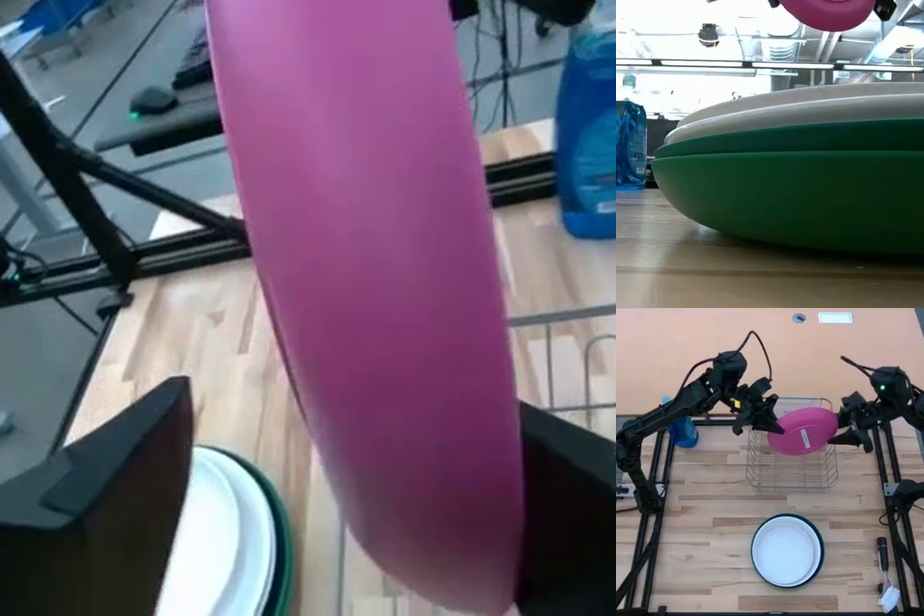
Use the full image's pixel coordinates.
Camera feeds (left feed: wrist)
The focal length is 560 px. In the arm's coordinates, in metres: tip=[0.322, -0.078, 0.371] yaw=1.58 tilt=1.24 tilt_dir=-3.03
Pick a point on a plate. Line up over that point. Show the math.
Plate: at (378, 293)
Going straight down, the gripper lands at: (326, 403)
Offset right in the image ≈ 0.015 m
Offset up in the image ≈ -0.023 m, after correcting for the viewing angle (in raw pixels, the point is above the landing spot)
Image right, in the arm's axes = (cos(yaw), sin(yaw)) = (cos(1.58), sin(1.58)) = (-0.009, 1.000)
Image up, in the arm's axes = (-sin(yaw), cos(yaw)) = (-1.000, -0.009)
Move = offset right × image right + offset up × image up = 0.015 × (-0.009, 1.000) + (-0.023) × (-1.000, -0.009) = (0.023, 0.015) m
Goal = tip + move = (0.322, -0.078) + (0.023, 0.015) = (0.345, -0.063) m
Distance to move = √(0.023² + 0.015²) = 0.027 m
Lined up already (within 0.02 m)? 0.027 ≥ 0.02, so no
